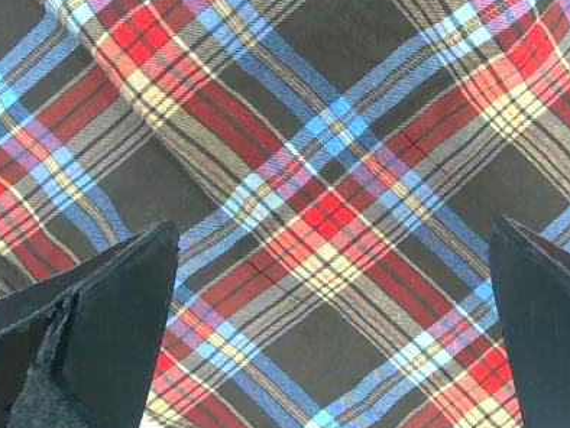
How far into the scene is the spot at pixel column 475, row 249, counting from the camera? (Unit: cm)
26.4

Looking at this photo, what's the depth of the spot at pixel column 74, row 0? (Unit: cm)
23.9

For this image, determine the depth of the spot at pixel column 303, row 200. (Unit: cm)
26.3

